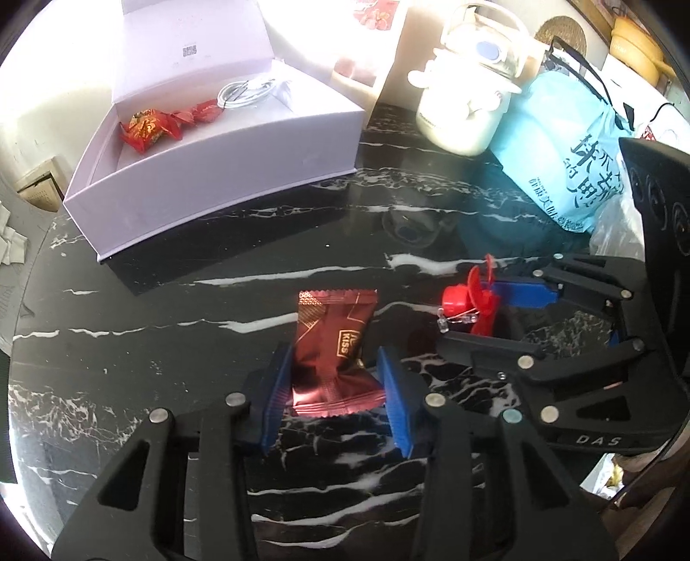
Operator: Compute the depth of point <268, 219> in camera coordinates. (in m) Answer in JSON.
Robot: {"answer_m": 0.175}
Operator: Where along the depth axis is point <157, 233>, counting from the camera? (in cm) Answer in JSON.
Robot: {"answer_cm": 15.6}
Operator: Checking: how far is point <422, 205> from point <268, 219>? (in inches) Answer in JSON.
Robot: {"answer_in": 4.8}
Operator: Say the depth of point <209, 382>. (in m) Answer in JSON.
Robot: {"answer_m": 0.114}
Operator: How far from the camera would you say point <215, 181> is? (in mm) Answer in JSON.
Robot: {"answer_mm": 154}
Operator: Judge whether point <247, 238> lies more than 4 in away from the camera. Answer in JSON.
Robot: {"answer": true}
